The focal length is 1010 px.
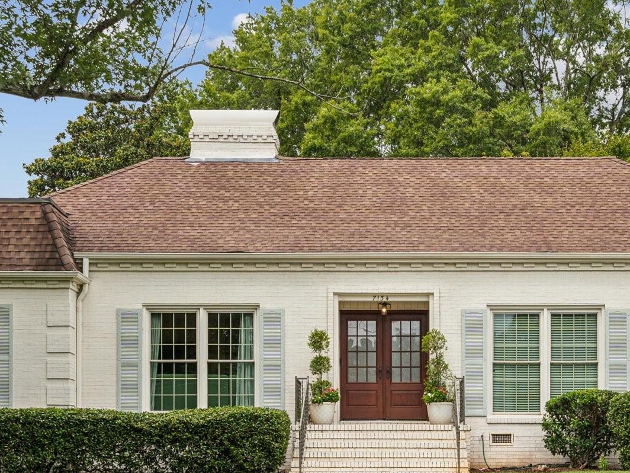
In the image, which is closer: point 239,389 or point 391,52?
point 239,389

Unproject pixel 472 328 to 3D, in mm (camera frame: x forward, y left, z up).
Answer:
(17845, -2813, -1627)

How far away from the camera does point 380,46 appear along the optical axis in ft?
115

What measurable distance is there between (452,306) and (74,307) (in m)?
6.64

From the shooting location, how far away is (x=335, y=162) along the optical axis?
2180cm

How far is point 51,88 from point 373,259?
7.01 m

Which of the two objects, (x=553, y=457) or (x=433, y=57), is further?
(x=433, y=57)

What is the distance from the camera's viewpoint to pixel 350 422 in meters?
18.0

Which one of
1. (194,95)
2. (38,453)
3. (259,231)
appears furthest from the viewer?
(194,95)

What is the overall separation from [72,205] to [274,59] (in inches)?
657

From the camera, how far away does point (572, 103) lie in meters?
33.1

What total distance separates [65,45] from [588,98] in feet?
86.1

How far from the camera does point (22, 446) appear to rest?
51.0ft

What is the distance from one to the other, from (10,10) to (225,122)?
852 cm

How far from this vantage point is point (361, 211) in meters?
19.5

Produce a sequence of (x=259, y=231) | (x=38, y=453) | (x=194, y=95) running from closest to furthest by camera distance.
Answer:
(x=38, y=453) → (x=259, y=231) → (x=194, y=95)

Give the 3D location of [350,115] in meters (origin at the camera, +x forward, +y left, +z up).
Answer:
(31.57, -1.12, 3.70)

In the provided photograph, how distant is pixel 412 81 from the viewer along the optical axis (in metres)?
32.4

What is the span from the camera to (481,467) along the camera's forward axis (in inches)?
675

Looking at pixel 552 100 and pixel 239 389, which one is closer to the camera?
pixel 239 389

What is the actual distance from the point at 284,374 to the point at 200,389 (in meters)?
1.51

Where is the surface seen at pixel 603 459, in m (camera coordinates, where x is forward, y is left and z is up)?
(16.23, -4.75, -3.66)

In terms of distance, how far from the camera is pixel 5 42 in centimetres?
1410
